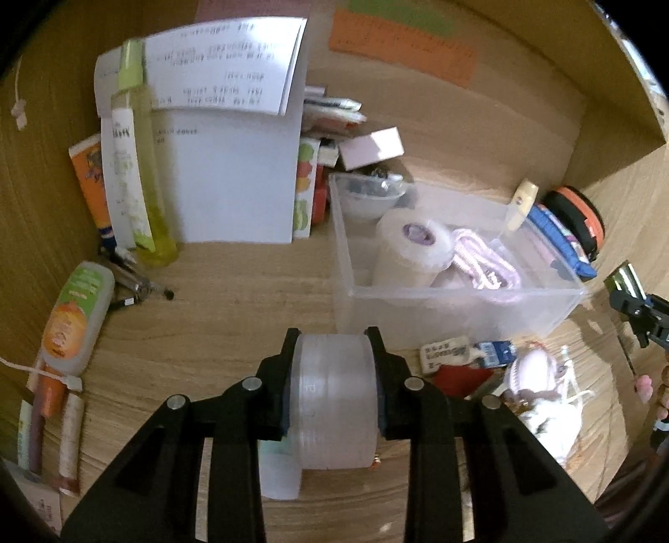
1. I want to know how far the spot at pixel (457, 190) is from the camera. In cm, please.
That's 38.5 cm.
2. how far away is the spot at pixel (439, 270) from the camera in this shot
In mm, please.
Maybe 183 mm.
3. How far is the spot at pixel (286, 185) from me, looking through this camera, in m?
Looks like 0.228 m.
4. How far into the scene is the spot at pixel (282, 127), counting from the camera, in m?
The camera is 0.186 m from the spot at pixel (282, 127).
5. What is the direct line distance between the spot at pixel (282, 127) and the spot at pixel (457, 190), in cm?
I get 32.1 cm.
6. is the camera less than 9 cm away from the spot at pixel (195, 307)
no
